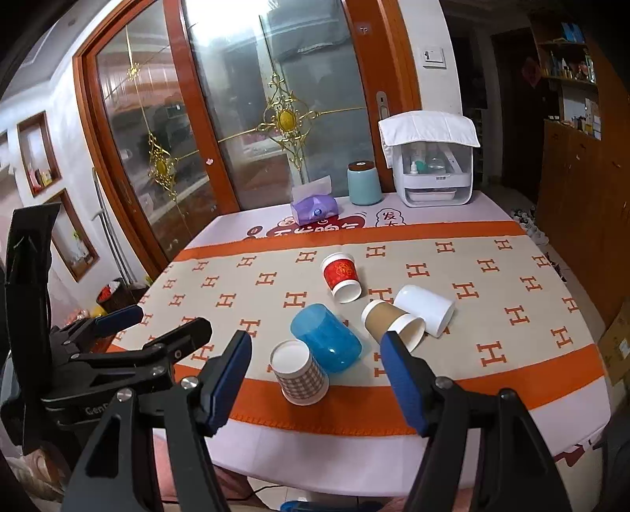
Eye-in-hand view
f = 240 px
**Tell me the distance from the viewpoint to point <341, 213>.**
Looks like 76.4 centimetres.

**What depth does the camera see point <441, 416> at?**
Depth: 6.2 centimetres.

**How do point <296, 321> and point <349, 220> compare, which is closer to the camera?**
It's point <296, 321>.

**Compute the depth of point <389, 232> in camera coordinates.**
Somewhere near 61.7 centimetres.

